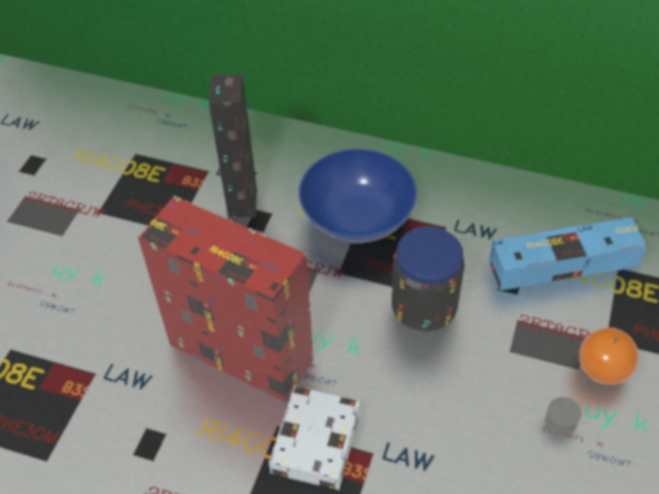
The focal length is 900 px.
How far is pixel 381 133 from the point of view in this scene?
1514mm

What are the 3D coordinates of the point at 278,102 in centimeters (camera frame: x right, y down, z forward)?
(-8.6, -24.6, 153.7)

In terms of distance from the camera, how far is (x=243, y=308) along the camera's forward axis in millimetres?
877

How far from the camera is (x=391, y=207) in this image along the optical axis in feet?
3.77

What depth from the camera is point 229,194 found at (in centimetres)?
112.0

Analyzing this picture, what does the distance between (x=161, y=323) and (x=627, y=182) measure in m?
0.79

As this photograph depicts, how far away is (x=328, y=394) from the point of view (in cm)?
96.3

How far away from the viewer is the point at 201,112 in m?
1.28

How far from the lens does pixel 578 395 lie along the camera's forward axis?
98.7cm

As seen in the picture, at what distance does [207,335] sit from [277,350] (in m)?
0.10

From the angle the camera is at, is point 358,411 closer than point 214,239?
No

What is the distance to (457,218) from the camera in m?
1.15

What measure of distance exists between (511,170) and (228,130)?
15.57 inches

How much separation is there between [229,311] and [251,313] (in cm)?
3.2

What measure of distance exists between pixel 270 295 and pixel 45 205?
1.544 ft

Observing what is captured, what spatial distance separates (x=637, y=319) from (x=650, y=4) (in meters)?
0.43

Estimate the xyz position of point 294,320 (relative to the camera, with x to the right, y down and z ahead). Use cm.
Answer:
(-3.6, 7.5, 91.0)

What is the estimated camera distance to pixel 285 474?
93.0cm

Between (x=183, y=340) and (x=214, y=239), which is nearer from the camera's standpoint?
(x=214, y=239)

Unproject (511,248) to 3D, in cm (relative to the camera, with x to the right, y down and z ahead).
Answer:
(21.6, 0.2, 106.3)
